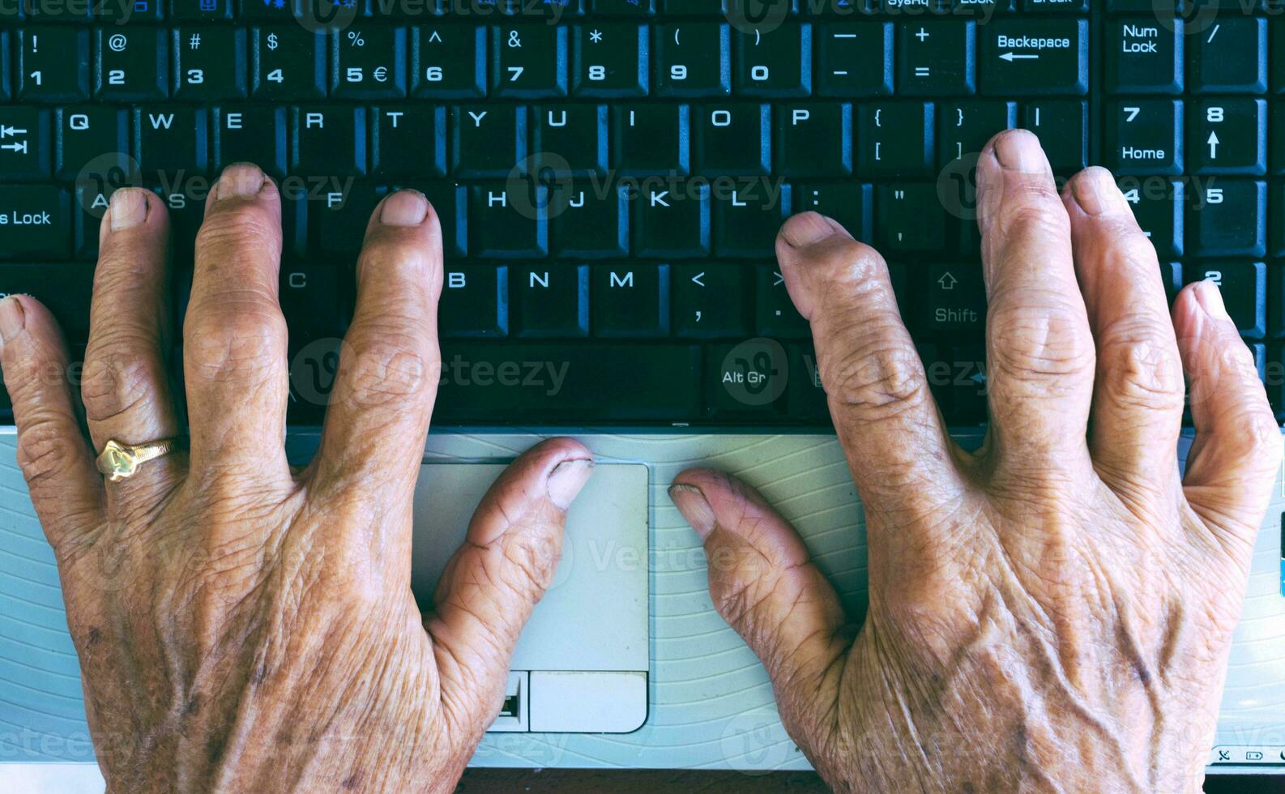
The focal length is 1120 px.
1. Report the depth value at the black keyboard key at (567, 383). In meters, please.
0.263 m
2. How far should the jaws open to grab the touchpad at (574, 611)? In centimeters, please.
7.3 cm
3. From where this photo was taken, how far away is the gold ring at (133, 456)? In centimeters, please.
25.9 cm
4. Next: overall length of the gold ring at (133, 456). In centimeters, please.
2.1 cm
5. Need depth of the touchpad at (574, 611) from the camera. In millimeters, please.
272 mm
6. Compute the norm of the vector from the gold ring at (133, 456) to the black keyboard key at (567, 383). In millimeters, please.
101 mm
